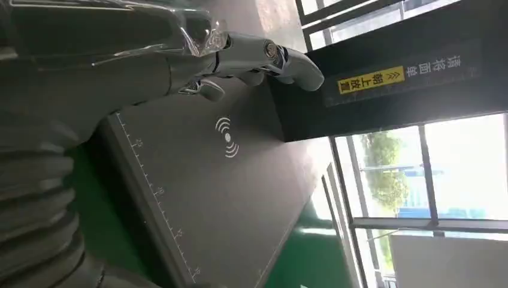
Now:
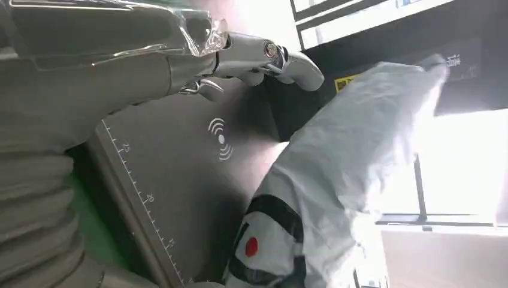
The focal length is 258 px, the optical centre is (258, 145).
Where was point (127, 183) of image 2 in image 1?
[140, 176]
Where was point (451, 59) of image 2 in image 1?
[452, 60]
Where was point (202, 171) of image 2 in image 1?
[209, 168]
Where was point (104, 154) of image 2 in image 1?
[119, 148]
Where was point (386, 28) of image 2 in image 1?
[388, 31]
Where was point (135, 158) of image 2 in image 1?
[147, 153]
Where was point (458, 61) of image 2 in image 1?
[459, 62]
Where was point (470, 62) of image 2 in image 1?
[470, 63]
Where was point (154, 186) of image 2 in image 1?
[164, 180]
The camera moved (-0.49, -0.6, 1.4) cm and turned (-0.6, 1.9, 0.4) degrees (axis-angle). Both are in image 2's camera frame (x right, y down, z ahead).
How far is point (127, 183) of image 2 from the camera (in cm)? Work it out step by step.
In image 1: (140, 176)
Lens distortion: small
Corrected for the turn = (140, 176) rotated by (0.6, -1.9, -0.4) degrees = (130, 175)
Shift in y = 175 - 183 = -8 px, too small to triangulate
Depth by eye ~ 20.8 cm
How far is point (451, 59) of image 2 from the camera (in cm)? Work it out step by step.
In image 1: (452, 60)
Lens distortion: small
Corrected for the turn = (452, 60) rotated by (0.6, -1.9, -0.4) degrees = (439, 58)
Shift in x = 439 - 451 = -12 px
Pixels from centre = 439 - 258 = 181 px
Depth = (focal length * move right - pixels from centre * move ahead) / shift = (258 * (-0.49) - 181 * 1.4) / (-12) = (-126.42 - 253.4) / (-12) = -379.82 / (-12) = 31.7 cm
